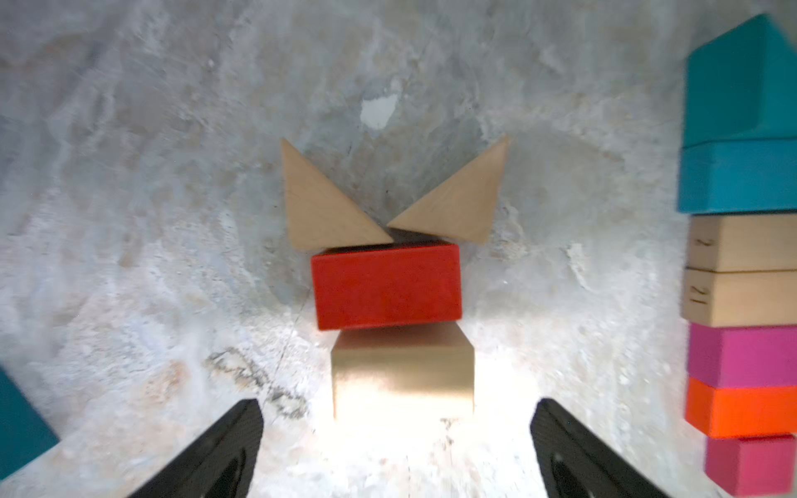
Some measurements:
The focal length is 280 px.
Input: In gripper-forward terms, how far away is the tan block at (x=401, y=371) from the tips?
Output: approximately 21 millimeters
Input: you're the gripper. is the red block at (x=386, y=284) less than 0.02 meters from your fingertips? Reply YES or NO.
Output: NO
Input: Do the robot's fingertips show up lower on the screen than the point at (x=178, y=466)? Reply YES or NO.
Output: NO
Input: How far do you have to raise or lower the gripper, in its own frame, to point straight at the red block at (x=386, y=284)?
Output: up 27 millimeters
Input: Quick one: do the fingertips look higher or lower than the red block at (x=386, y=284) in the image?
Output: lower
